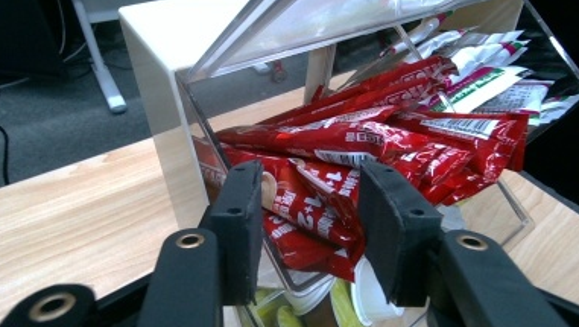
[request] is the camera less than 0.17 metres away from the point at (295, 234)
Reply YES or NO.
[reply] YES.
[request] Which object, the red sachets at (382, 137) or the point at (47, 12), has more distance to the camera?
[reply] point at (47, 12)
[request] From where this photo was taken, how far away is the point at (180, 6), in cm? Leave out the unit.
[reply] 15
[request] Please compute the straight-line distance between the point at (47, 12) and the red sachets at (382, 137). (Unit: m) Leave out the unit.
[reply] 1.88
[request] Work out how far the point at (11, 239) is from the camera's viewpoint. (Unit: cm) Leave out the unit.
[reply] 32
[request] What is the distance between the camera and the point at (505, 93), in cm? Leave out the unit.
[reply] 23
